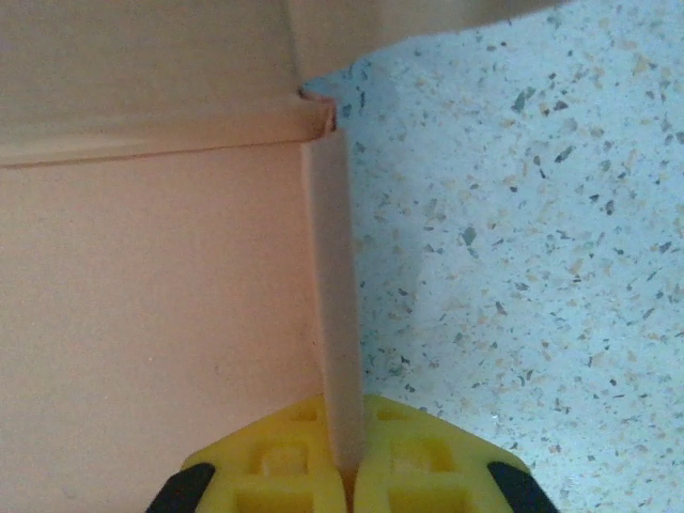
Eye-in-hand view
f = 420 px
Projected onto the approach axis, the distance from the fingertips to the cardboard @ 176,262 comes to 16mm.
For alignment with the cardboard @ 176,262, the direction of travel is left.
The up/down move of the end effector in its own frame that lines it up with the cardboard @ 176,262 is 30mm up.
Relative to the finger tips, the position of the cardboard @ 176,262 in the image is higher.
